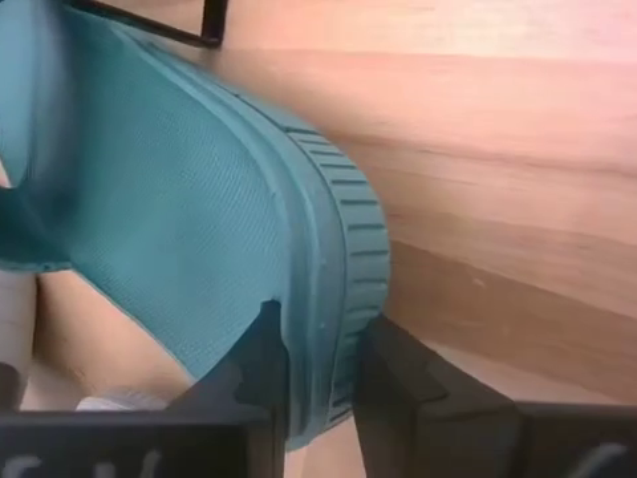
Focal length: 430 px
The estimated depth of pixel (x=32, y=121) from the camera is 17.7 cm.
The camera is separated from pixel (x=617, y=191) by 8.8 cm.
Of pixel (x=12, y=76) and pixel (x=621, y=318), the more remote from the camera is pixel (x=12, y=76).
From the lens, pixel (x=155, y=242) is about 14.2 cm away.
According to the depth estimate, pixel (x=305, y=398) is 8.7 cm from the camera.
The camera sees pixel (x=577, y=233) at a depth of 9.2 cm.
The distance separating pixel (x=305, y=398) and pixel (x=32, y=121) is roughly 17.4 cm.
